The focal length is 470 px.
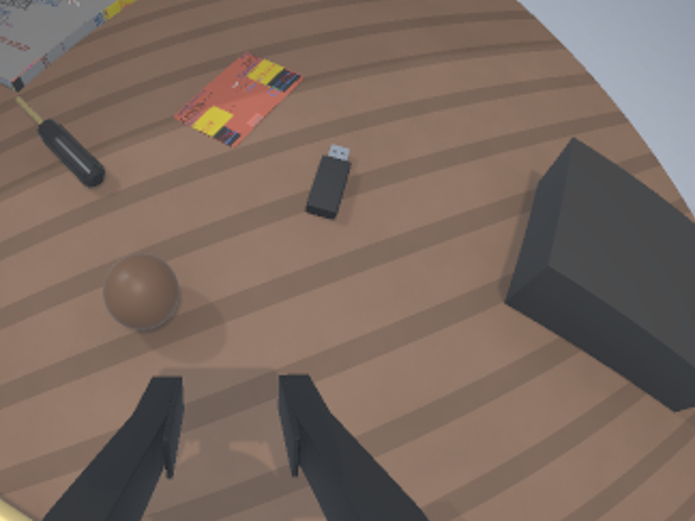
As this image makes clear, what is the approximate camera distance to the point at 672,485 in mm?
239

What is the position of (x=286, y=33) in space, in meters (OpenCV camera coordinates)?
(-0.041, -0.188, 0.356)

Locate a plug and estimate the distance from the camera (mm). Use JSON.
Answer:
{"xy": [329, 183], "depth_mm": 280}

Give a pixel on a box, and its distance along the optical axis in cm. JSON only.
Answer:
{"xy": [627, 279], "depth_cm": 23.1}

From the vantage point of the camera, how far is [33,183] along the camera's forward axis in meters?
0.265

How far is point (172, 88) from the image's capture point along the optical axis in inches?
12.36

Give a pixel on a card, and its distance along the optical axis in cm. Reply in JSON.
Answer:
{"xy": [239, 99], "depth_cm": 31.4}

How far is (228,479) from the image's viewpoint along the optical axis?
20.6 cm

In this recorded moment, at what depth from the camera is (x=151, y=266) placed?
21.1cm

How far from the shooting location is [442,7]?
0.407 meters

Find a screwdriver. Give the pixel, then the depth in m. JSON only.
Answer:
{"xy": [67, 149], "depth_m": 0.262}

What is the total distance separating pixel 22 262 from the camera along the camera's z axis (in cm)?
23.9

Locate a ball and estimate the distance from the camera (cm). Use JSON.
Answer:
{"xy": [140, 290], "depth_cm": 20.4}

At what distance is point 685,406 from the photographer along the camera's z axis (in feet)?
0.815

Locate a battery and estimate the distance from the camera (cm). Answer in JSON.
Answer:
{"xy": [3, 519], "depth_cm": 15.9}
